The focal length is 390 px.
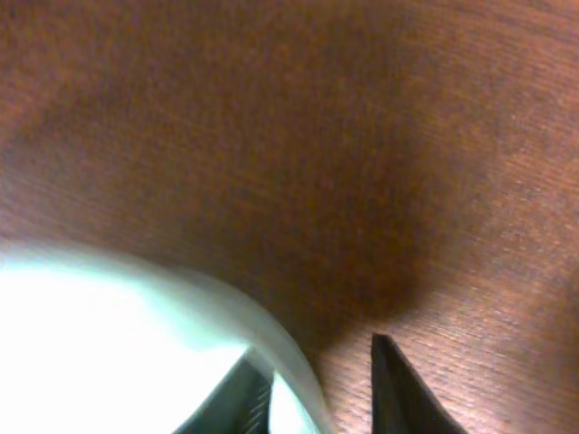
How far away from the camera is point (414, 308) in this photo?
10.8 centimetres

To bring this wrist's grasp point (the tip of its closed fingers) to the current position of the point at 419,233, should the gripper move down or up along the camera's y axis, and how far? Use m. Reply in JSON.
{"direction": "up", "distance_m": 0.030}

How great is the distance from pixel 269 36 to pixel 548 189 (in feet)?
0.289

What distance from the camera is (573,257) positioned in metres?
0.101

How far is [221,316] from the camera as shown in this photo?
11.5 cm

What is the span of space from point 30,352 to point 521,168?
15.5cm

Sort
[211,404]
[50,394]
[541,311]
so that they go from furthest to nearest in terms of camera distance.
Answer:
[50,394] > [541,311] > [211,404]

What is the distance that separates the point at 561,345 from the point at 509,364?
1.5 cm

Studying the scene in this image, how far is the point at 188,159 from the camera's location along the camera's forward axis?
11.7cm

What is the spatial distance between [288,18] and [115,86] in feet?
0.182

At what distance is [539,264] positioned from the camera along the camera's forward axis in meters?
0.102

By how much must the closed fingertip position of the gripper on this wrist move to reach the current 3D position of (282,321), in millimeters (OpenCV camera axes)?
(-7, -4, 19)

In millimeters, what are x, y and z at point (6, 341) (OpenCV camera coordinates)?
(-88, 39, 127)

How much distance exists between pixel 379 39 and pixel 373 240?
0.056 m

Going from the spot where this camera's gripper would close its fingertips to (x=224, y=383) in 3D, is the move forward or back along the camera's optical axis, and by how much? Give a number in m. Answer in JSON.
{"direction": "back", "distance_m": 0.023}

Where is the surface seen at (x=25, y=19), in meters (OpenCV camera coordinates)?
(-0.081, -0.061, 0.124)

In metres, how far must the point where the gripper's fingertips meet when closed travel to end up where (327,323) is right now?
0.018

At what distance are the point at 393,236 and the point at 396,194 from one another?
0.012 m

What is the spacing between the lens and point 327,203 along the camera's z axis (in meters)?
0.110

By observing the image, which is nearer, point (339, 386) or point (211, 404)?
point (211, 404)

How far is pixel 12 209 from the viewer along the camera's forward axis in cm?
12.6

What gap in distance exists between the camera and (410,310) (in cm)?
10.8

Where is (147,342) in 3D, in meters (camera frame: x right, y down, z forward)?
(-0.042, 0.038, 0.119)

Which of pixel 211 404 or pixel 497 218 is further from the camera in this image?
pixel 497 218

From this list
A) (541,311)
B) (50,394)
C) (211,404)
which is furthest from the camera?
(50,394)

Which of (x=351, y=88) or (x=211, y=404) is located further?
(x=351, y=88)

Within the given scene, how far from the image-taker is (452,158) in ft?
0.344
